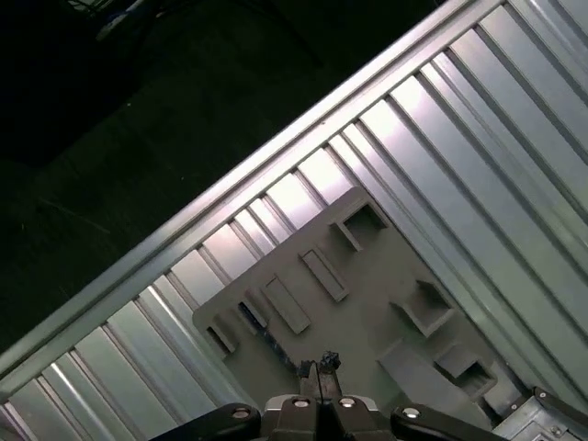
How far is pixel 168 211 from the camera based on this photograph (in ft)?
3.829

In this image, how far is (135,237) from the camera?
3.818 ft

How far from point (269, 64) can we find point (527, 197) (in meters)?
1.032

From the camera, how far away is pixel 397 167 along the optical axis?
1.188 ft

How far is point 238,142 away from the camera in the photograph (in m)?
1.184

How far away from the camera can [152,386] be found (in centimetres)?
34.9

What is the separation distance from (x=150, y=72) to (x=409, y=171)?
1.119 meters

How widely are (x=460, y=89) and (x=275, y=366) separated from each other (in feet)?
1.083

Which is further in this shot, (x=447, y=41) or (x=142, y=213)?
(x=142, y=213)

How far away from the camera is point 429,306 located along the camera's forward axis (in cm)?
34.0

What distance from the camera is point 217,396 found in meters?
0.348

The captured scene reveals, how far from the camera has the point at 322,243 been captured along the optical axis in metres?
0.350

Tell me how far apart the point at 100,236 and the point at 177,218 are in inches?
37.61

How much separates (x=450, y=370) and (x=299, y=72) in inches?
43.25

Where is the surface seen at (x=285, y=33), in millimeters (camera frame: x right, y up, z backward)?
(-25, 644, -1213)

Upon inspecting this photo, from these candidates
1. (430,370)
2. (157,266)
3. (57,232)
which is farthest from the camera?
(57,232)

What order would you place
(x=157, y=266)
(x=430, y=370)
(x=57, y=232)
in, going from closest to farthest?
(x=430, y=370) → (x=157, y=266) → (x=57, y=232)

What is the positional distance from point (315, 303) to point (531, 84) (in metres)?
0.310

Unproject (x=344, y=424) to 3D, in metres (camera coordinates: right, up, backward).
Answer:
(0.014, -0.056, -0.101)

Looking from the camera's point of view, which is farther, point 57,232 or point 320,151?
point 57,232

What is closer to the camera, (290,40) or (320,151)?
(320,151)

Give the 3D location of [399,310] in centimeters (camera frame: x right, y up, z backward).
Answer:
(10.1, -8.1, -34.4)

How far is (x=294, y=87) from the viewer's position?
1.200m
